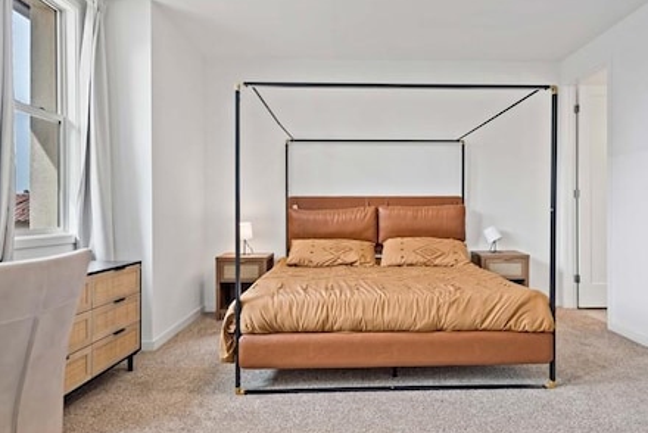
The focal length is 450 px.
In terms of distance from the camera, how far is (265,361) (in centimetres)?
269

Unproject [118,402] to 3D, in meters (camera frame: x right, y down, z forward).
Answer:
(-1.13, 1.03, 2.63)

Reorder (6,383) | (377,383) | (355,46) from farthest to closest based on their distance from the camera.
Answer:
(355,46), (377,383), (6,383)

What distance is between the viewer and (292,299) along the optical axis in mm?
2691

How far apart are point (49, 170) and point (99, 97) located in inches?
24.5

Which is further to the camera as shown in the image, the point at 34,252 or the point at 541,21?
the point at 541,21

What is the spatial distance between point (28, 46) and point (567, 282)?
511 cm

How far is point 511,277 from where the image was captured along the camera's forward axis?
4.38m

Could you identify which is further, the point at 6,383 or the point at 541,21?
the point at 541,21

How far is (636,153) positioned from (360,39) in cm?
261

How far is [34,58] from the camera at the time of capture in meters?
3.24

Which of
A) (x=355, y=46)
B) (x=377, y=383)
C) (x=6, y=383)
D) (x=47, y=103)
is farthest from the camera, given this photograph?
(x=355, y=46)

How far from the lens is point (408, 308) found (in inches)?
104

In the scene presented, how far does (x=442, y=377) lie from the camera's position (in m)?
2.83

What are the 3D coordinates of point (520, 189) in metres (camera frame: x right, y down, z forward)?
(2.19, -0.30, 4.78)

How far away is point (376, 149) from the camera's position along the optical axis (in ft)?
15.9

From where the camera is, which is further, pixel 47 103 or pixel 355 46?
pixel 355 46

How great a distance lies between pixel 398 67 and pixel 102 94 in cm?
285

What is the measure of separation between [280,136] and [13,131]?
2.66 meters

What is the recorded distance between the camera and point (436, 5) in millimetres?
3420

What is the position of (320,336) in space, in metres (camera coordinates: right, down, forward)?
(-0.01, 0.70, 2.66)

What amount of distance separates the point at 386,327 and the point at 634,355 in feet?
6.54

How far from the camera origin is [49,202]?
11.1 ft
